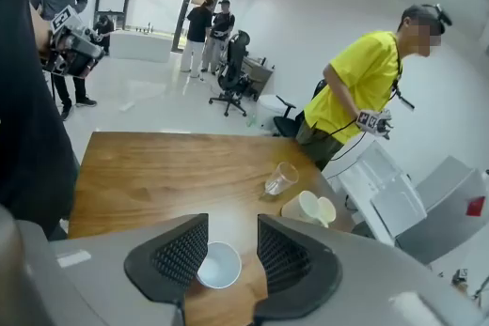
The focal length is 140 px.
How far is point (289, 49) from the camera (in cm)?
225.2
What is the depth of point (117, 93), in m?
1.644
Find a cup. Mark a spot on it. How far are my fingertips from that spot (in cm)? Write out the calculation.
Where the fingertips would meet: at (222, 210), depth ~ 10.7 cm
Cup: at (279, 181), depth ~ 40.9 cm
Forward = object depth - fingertip depth = 40.9 - 10.7 = 30.2 cm
Right of the fingertips ~ 15.6 cm
Down from the fingertips ~ 6.2 cm
Distance = sqrt(forward**2 + right**2 + down**2) = sqrt(30.2**2 + 15.6**2 + 6.2**2) = 34.6 cm
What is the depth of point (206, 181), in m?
0.412
